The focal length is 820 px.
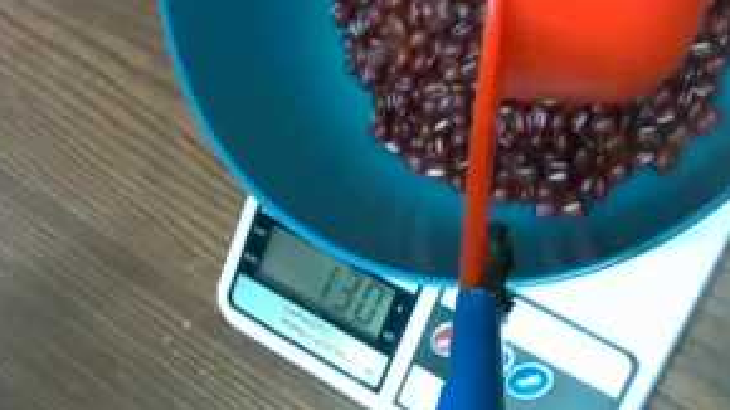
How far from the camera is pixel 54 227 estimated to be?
0.362 metres

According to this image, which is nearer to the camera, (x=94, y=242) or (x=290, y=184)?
(x=290, y=184)

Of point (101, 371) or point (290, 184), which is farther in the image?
point (101, 371)

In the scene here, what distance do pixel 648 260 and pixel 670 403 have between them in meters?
0.053

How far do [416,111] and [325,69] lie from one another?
0.031 meters

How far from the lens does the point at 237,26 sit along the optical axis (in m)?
0.229

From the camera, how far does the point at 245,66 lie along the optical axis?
22.6 centimetres

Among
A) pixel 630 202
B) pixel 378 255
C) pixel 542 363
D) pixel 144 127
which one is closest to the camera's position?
pixel 378 255

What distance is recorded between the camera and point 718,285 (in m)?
0.247

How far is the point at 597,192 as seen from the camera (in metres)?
0.218

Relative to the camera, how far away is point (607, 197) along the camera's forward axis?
8.54 inches

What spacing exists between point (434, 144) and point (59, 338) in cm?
20.7

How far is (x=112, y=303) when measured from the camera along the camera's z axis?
34.7 cm

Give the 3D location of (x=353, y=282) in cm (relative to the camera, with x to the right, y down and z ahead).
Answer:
(-0.3, 2.7, 28.3)

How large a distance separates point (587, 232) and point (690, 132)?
4.2cm

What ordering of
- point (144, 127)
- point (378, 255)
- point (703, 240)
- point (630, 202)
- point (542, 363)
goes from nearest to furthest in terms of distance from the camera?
point (378, 255)
point (630, 202)
point (703, 240)
point (542, 363)
point (144, 127)

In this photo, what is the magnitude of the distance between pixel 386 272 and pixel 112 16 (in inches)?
8.65

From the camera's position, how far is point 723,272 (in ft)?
0.808

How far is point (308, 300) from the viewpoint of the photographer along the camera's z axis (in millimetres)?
292

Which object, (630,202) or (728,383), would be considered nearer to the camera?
(630,202)

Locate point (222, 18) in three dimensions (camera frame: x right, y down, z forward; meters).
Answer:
(-0.036, -0.048, 0.226)

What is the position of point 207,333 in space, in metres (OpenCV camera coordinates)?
(-0.059, 0.050, 0.327)

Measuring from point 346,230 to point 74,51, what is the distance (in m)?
0.209
